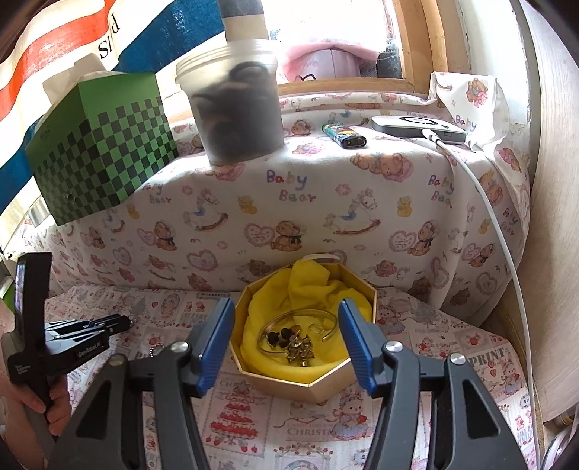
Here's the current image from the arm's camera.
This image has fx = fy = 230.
### Estimate depth: point (309, 144).
About 18.9 centimeters

### Distance of point (237, 398) from the lens?
About 14.8 centimeters

### Compute the depth of point (375, 74) in camera coordinates.
About 29.5 centimeters

### For the log: distance between point (168, 306) and point (309, 144)?
About 24.4 centimeters

### Which of the two, point (463, 254) or point (415, 162), is further from the camera?
Point (463, 254)

